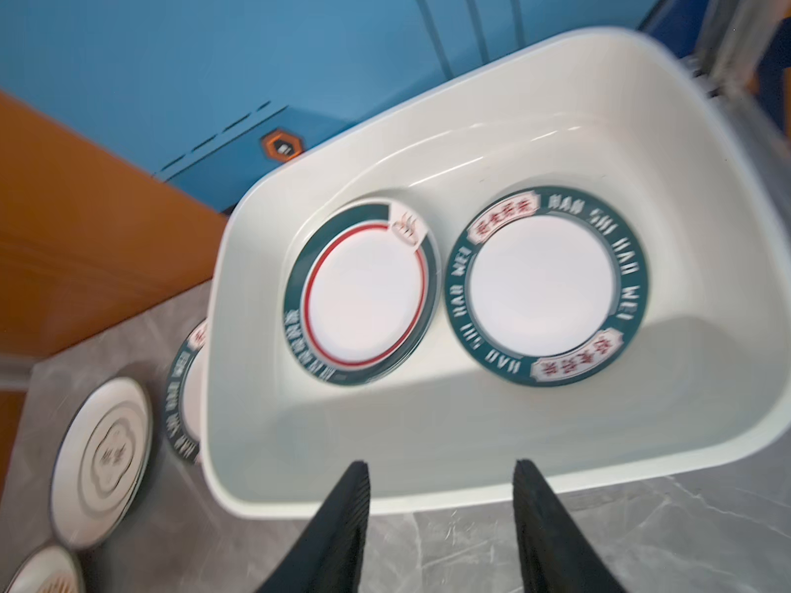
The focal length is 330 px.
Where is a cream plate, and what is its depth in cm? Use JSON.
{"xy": [106, 443], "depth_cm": 48.3}
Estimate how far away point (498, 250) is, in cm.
34.7
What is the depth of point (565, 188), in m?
0.323
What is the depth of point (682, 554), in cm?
23.5
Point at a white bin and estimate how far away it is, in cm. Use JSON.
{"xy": [587, 114], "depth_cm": 33.8}
